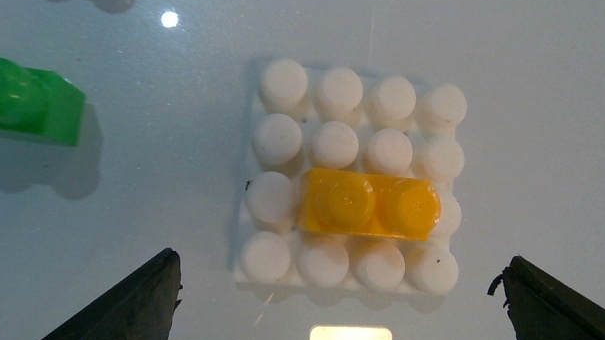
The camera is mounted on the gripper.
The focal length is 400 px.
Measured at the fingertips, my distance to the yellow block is 9 cm.
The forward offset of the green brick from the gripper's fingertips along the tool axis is 9 cm.
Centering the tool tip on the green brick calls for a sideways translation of 13 cm to the left.
